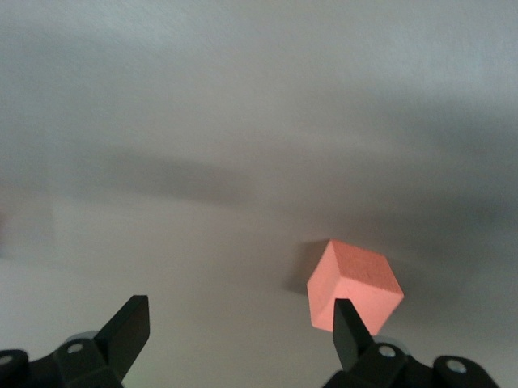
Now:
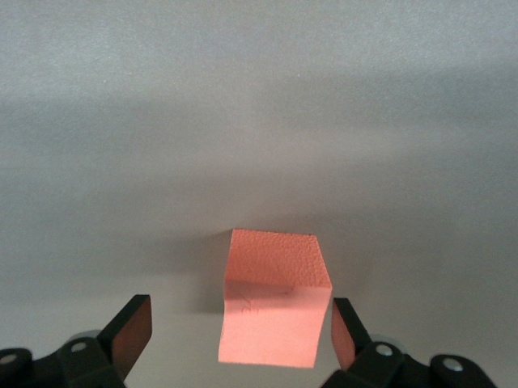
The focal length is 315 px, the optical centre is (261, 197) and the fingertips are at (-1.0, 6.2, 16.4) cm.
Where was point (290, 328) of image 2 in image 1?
[370, 315]
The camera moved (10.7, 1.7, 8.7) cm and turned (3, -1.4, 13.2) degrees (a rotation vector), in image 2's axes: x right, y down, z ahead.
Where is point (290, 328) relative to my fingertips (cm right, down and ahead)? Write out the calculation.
In image 1: (370, 315)
Lens distortion: small
With the camera's turn undone = (370, 315) rotated by (-3, 1.4, -13.2) degrees = (408, 305)
Disparity in x = 408 − 290 = 118 px
Pixels from centre = 408 − 261 = 147 px
Depth = (focal length × move right − pixels from centre × move ahead) / disparity = (315 × 10.7 − 147 × 8.7) / 118 = (3370.5 − 1278.9) / 118 = 2091.6 / 118 = 17.7 cm
Right of the camera = (x − centre x) × depth / focal length = (290 − 261) × 17.7 / 315 = 1.6 cm
Down from the camera = (y − centre y) × depth / focal length = (328 − 197) × 17.7 / 315 = 7.4 cm
From the fingertips = (right, down, depth) − fingertips = (1.6, 7.4, 17.7) − (-1.0, 6.2, 16.4) = (2.6, 1.2, 1.3) cm
If I closed now, would that point be between the fingertips? maybe
